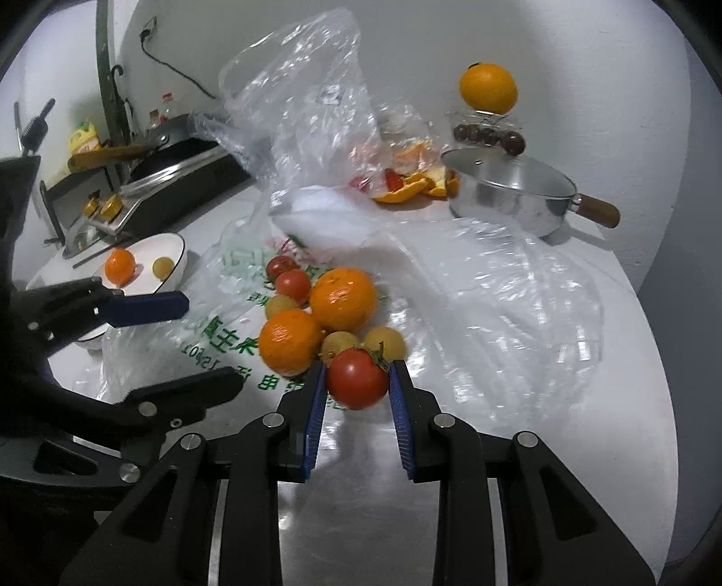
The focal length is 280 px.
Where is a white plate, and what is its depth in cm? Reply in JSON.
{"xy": [169, 244], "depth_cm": 27.1}
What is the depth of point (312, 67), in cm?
25.4
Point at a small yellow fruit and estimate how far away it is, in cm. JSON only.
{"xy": [395, 346], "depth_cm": 15.5}
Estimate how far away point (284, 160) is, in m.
0.312
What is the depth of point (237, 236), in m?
0.222
